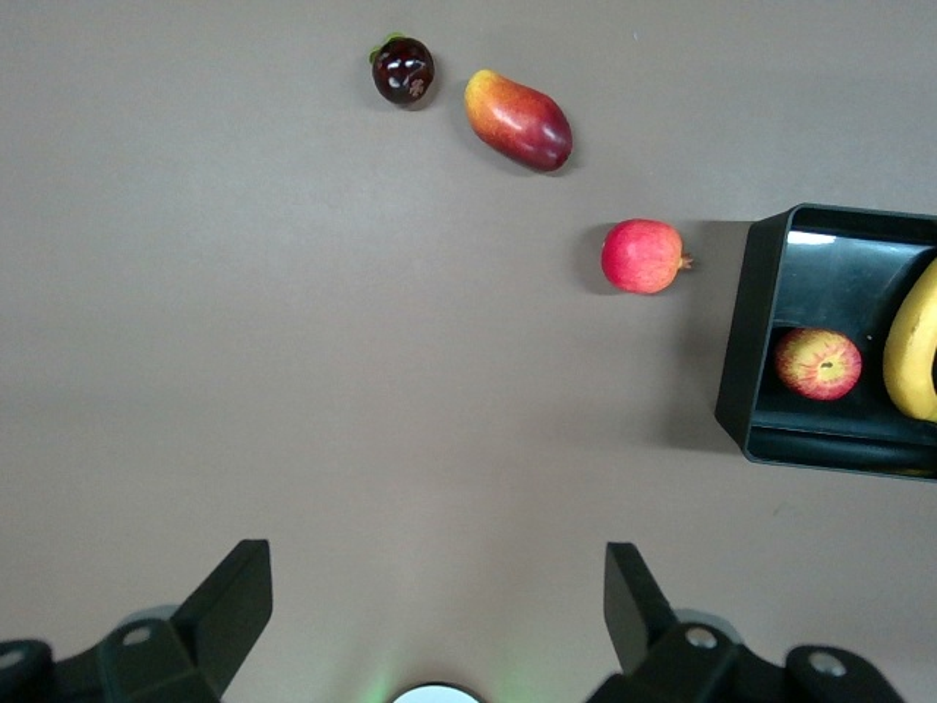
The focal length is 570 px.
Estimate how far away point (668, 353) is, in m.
0.626
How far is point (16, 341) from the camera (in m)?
0.654
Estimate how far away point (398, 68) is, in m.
0.541
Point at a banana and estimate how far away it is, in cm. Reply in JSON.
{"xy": [912, 336], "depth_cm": 57.3}
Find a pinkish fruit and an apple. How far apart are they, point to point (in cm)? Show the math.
Pinkish fruit: pixel (641, 249), depth: about 54.0 cm
Apple: pixel (817, 362), depth: about 55.2 cm
Gap in the image plane: about 20.7 cm
Depth gap = 55.2 - 54.0 = 1.2 cm
Distance = sqrt(gap in the image plane^2 + depth gap^2) = sqrt(20.7^2 + 1.2^2) = 20.7 cm
